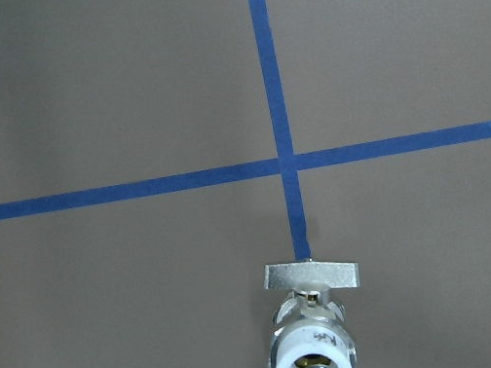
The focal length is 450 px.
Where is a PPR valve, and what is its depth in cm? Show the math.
Pixel: (311, 341)
Opposite edges: (272, 336), (347, 332)
Size in the image = sqrt((347 - 272)**2 + (336 - 332)**2) = 75 px
Real size ~ 3.4 cm
Depth = focal length * real size / size in the image = 450 * 3.4 / 75 = 20.4 cm
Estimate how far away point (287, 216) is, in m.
0.27
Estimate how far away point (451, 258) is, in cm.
27.2
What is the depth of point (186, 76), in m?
0.27
